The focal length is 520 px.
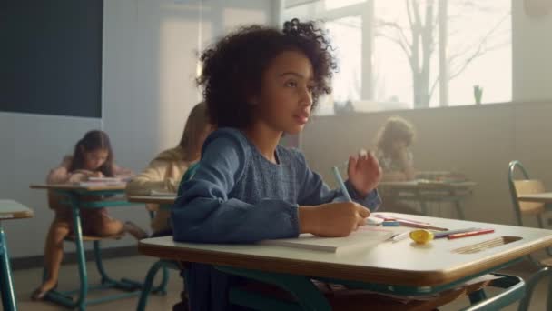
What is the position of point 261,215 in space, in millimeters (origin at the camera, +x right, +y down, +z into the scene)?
(-23, 92, 795)

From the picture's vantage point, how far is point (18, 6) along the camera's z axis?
381 cm

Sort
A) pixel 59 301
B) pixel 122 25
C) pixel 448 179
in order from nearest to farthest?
pixel 59 301 → pixel 448 179 → pixel 122 25

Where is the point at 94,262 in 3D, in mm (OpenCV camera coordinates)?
(-1445, 851, 4117)

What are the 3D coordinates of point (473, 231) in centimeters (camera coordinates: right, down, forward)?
(36, 14, 94)

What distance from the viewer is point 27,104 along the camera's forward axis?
388 cm

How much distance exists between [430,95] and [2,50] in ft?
10.9

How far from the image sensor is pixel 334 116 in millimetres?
4914

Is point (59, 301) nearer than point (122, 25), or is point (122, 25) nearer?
point (59, 301)

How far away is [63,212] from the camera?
10.6 ft

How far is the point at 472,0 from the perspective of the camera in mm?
4000

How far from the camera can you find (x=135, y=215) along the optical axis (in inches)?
178

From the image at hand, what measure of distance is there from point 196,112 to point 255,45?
143 centimetres

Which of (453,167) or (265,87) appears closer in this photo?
(265,87)

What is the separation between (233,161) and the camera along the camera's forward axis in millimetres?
1010

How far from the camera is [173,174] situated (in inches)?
108

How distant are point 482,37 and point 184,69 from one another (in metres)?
2.62

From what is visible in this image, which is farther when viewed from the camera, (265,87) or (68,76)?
(68,76)

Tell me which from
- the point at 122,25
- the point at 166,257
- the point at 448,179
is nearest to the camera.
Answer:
the point at 166,257

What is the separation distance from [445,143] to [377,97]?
86 cm

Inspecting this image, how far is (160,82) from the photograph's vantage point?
4.69 meters

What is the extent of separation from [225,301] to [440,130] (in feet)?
11.5

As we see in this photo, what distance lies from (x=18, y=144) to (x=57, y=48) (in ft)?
2.63
